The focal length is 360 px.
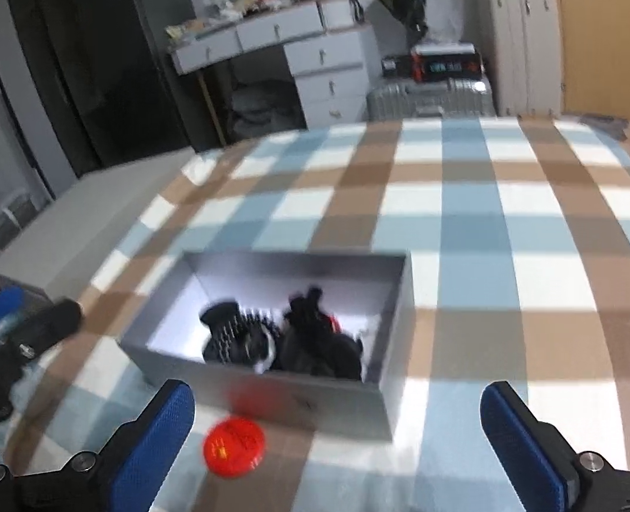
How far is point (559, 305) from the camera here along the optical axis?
0.719 ft

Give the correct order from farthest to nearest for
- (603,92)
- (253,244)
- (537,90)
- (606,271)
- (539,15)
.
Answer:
(603,92) → (537,90) → (539,15) → (253,244) → (606,271)

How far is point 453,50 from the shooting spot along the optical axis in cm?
103.2

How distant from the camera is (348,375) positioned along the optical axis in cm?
19.6

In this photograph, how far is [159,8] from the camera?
58.58 inches

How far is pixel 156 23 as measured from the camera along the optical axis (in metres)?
1.49

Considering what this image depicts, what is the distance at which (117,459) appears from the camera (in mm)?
65

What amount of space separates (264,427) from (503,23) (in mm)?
1472

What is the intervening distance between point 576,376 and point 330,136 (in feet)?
1.69

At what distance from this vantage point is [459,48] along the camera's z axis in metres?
1.04

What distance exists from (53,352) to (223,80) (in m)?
2.01

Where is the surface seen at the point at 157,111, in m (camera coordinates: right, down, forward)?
(-0.869, -0.801, 1.755)

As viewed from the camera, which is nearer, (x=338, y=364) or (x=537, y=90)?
(x=338, y=364)

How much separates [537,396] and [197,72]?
199.9 cm

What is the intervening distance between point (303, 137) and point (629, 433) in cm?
60.6

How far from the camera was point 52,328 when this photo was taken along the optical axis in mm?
131

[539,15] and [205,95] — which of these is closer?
[539,15]

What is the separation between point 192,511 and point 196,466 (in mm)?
31

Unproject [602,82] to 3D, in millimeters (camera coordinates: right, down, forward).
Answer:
(1503, -976, 1322)

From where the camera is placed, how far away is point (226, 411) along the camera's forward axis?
22.5 cm

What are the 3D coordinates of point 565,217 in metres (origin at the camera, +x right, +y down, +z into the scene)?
(0.241, -0.042, 0.290)

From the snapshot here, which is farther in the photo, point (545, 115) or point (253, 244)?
point (545, 115)

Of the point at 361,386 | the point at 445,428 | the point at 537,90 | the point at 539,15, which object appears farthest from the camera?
the point at 537,90
